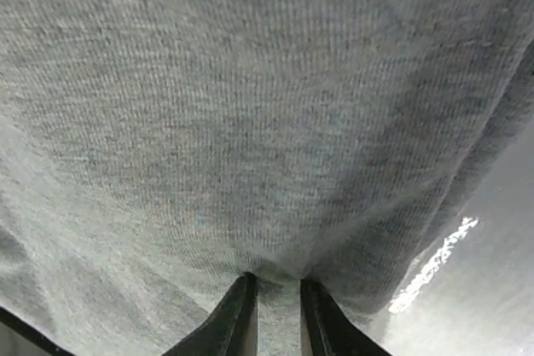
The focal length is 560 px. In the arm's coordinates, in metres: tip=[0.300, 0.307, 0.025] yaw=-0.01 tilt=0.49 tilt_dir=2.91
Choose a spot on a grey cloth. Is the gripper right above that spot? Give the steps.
Grey cloth: pixel (155, 83)
Spot straight below the gripper: (277, 290)
Gap right in the image ≈ -0.017 m
Gap up in the image ≈ 0.066 m
Image right, in the arm's axes = (cos(yaw), sin(yaw)) = (cos(-0.01), sin(-0.01)) = (1.000, -0.010)
Image up, in the arm's axes = (-sin(yaw), cos(yaw)) = (0.010, 1.000)
Move = gap right × image right + gap up × image up = -0.017 × (1.000, -0.010) + 0.066 × (0.010, 1.000) = (-0.016, 0.066) m
Target = tip + move = (0.300, 0.307) + (-0.016, 0.066) = (0.284, 0.373) m
Distance to move = √((-0.016)² + 0.066²) = 0.068 m
Lined up (within 0.02 m)? 0.068 ≥ 0.02, so no
